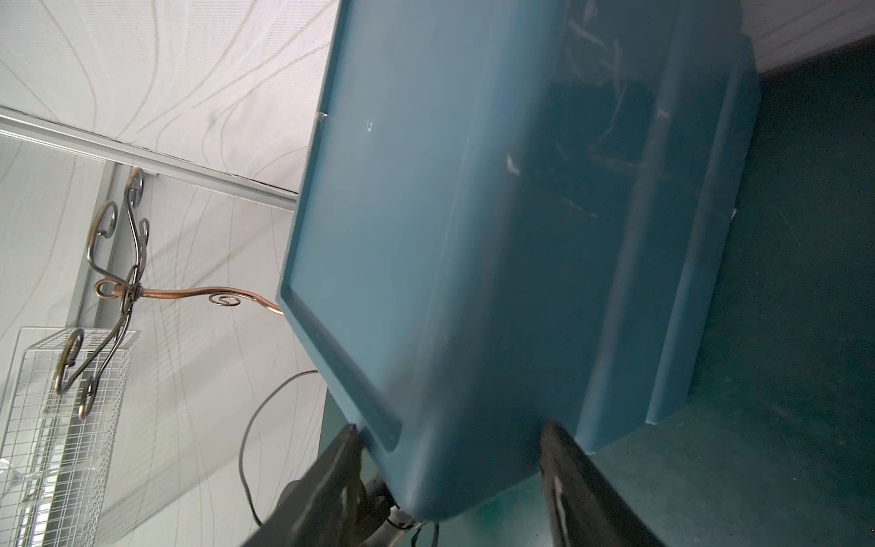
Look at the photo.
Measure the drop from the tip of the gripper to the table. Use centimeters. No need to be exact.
The drop is 21 cm.
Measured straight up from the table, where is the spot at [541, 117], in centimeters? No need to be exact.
Its height is 22 cm.
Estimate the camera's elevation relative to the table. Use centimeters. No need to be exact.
It's 28 cm up.
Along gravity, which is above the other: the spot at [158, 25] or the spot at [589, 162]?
It's the spot at [158, 25].
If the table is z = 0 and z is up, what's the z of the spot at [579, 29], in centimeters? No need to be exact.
It's 21 cm up.
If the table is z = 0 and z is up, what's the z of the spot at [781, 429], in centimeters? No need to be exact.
It's 0 cm up.
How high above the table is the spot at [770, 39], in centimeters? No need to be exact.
It's 3 cm up.
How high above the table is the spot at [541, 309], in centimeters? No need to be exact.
Its height is 20 cm.
